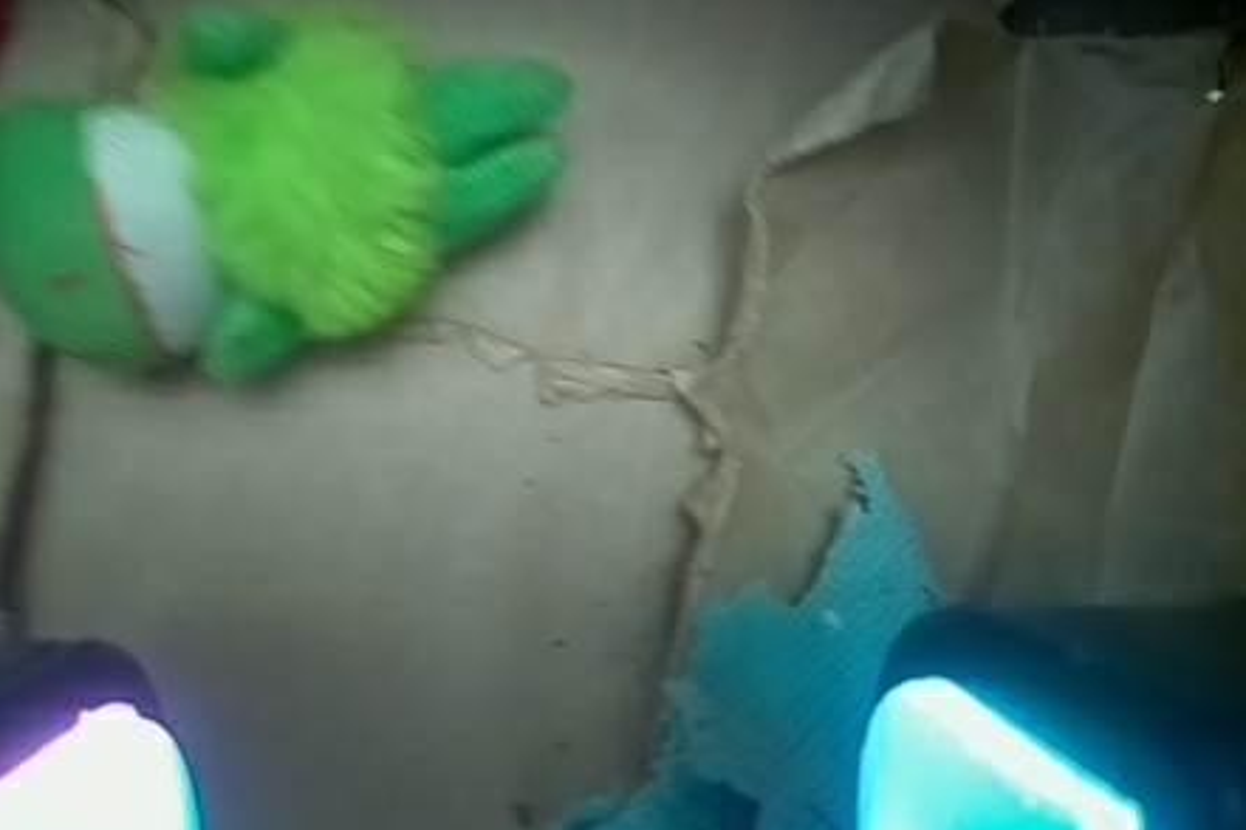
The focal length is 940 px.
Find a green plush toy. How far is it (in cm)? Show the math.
Pixel: (292, 173)
Edge pixels: (217, 8), (338, 336)
Apparent size = √((338 − 217)² + (336 − 8)²) = 350 px
Physical size ≈ 4.3 cm
Depth = focal length × physical size ÷ apparent size = 940 × 4.3 ÷ 350 = 11.5 cm
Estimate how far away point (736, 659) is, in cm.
14.1
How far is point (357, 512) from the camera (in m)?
0.147
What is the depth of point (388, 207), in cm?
11.6
